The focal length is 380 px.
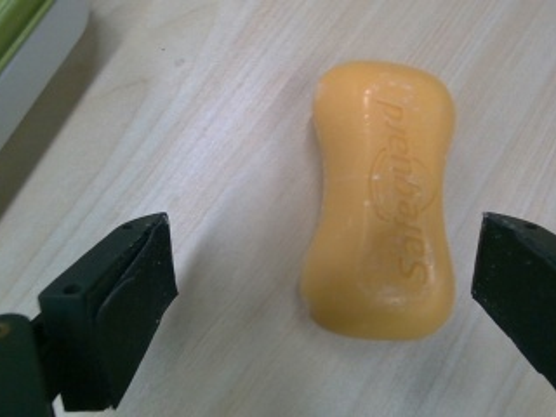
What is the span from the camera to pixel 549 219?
0.492 feet

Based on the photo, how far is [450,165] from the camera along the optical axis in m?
0.148

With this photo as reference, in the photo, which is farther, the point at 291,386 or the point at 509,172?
the point at 509,172

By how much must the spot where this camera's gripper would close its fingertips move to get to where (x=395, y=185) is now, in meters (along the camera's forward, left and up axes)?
(0.003, -0.024, 0.015)

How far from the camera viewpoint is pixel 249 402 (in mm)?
128

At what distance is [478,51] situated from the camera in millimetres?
157

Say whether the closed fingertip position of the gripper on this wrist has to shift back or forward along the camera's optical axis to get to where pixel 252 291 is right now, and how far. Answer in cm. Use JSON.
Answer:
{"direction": "forward", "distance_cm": 2.0}

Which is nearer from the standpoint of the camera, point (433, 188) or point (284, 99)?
point (433, 188)

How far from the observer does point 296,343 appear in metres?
0.132

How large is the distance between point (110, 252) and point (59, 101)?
3.41 inches

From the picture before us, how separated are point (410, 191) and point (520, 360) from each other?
0.085 m

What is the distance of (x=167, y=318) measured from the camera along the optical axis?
129mm

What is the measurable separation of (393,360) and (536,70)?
0.136 metres

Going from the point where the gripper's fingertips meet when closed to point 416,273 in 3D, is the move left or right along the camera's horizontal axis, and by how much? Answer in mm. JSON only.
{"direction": "right", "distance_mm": 30}

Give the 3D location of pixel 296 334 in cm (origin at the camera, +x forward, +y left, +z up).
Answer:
(13.3, -0.6, -4.4)

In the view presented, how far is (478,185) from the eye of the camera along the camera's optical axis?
0.486 feet

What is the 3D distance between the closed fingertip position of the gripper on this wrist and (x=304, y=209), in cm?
2.7

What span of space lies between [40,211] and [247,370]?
0.089 metres

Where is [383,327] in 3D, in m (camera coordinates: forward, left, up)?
(0.115, -0.032, -0.037)

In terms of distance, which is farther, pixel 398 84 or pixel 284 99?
pixel 284 99

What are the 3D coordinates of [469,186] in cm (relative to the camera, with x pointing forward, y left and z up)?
(14.7, -7.6, 0.9)

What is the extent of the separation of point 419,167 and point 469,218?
43mm

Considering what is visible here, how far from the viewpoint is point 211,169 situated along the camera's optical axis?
0.451 ft

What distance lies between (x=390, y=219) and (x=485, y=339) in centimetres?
6.9

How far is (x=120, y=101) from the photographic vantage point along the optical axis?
0.449 ft
